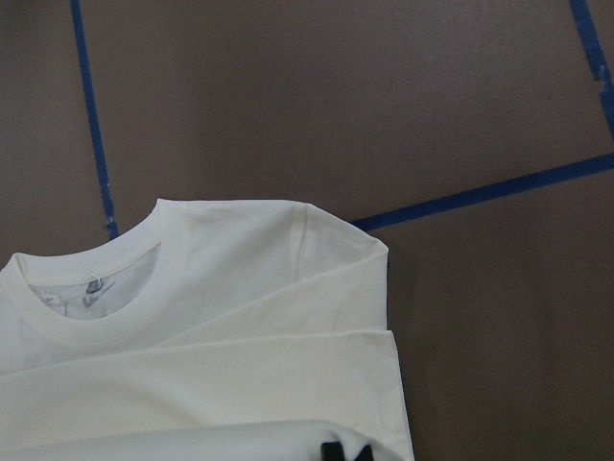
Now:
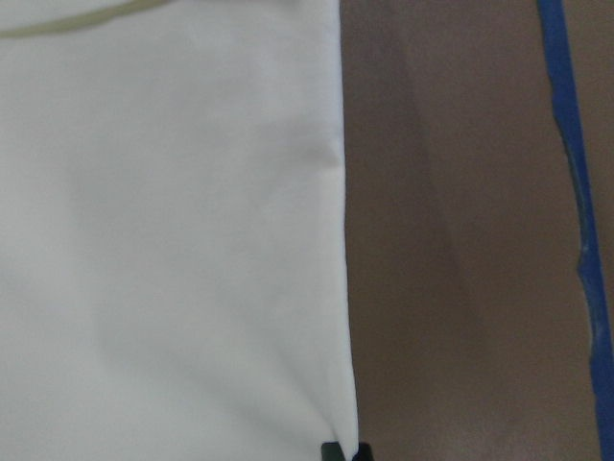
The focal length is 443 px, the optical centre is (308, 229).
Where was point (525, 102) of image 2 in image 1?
out of view
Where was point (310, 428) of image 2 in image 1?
out of view
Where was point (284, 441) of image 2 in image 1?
out of view
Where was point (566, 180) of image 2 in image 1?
out of view
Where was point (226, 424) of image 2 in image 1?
out of view
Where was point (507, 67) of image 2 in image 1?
out of view
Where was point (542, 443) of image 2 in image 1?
out of view
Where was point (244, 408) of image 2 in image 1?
out of view
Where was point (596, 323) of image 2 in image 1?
out of view
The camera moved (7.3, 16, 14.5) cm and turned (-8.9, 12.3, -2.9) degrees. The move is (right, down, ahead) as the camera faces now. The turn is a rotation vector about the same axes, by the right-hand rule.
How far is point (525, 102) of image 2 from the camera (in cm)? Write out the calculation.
Same point in image 1: out of view, so can't triangulate
Depth ≈ 18.2 cm
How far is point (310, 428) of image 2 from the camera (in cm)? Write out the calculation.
Same point in image 1: out of view, so can't triangulate
Depth ≈ 19.1 cm
